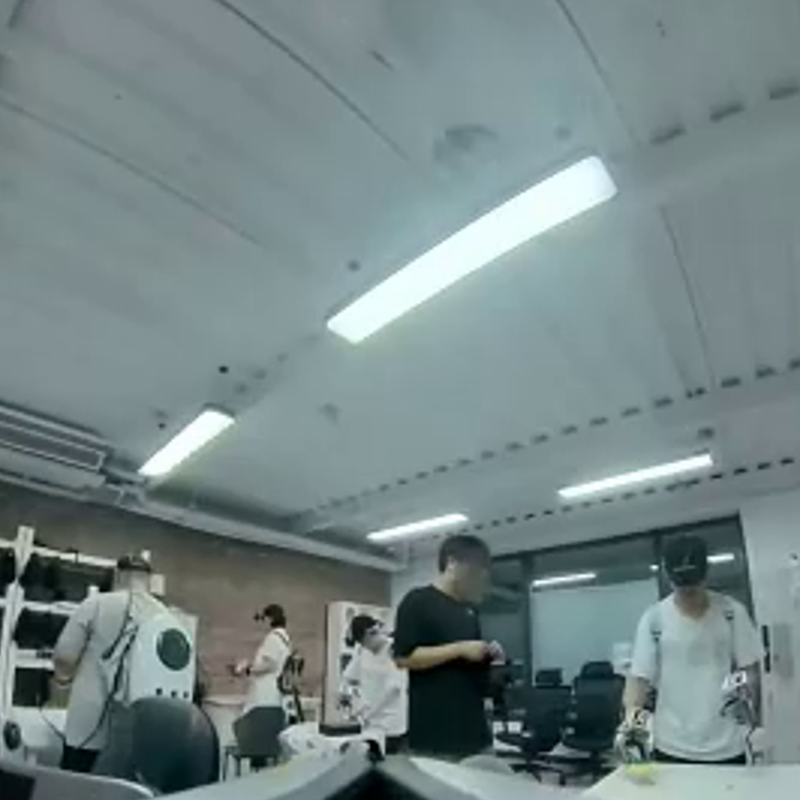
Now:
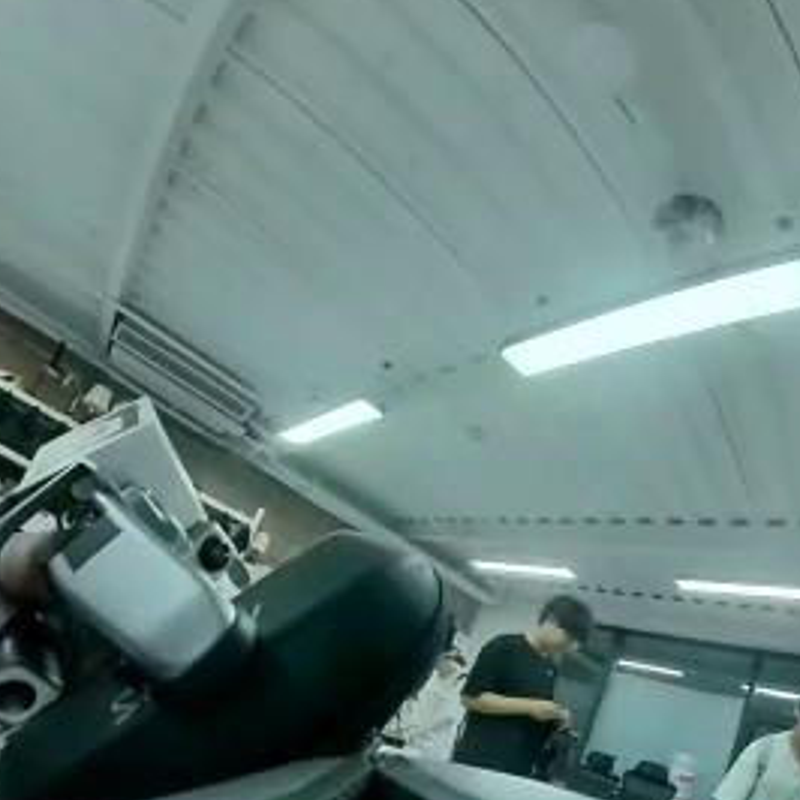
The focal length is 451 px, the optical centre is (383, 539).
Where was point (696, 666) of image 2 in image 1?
[603, 563]
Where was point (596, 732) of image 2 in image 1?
[535, 652]
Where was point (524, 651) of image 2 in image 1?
[437, 598]
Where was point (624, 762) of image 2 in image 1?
[569, 670]
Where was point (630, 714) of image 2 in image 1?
[558, 626]
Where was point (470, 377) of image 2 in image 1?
[306, 359]
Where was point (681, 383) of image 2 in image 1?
[505, 309]
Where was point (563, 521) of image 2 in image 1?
[439, 471]
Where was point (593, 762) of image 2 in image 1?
[543, 680]
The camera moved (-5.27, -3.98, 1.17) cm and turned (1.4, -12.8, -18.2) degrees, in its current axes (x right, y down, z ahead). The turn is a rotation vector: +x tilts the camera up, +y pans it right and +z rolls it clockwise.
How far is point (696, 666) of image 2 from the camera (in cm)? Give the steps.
Same point in image 1: (603, 563)
Lens distortion: too large to triangulate
Depth ≈ 405.1 cm
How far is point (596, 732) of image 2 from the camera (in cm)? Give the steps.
Same point in image 1: (535, 652)
Lens distortion: too large to triangulate
Depth ≈ 444.3 cm
